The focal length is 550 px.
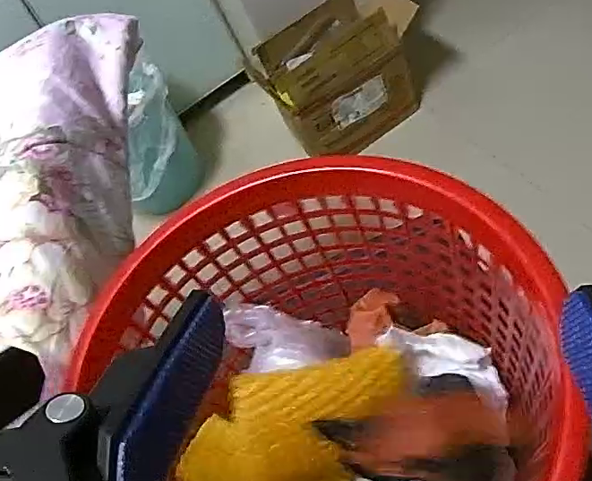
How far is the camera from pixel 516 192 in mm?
963

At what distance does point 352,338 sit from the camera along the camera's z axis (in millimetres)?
282

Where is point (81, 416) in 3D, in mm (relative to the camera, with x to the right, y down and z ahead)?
(-35, 28, 80)

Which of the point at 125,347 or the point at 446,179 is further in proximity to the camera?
the point at 125,347

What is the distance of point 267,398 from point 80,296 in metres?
0.111

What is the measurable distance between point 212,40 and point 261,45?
306 millimetres

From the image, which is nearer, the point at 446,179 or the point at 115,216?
the point at 446,179

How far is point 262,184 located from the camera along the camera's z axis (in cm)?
24.8

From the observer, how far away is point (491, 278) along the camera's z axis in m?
0.210

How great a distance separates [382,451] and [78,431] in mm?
170

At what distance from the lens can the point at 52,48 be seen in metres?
0.425

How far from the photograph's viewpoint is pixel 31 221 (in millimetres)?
286

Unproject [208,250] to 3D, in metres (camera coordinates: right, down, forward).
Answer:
(-0.042, 0.005, 0.262)

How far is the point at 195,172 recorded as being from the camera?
4.190ft

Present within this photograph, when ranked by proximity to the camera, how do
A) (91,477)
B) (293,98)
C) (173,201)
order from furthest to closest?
(173,201) > (293,98) > (91,477)

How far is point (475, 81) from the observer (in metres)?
1.156

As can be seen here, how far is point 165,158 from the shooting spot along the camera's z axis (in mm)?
1170

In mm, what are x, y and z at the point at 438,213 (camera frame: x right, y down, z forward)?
(57, -10, 217)

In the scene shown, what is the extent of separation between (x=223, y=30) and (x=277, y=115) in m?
0.263

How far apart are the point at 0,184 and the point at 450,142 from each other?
37.02 inches

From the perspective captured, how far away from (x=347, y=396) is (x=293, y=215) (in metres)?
0.086

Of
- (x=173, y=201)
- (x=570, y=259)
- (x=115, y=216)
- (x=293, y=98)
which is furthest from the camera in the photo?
(x=173, y=201)

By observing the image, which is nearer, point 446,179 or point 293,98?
point 446,179
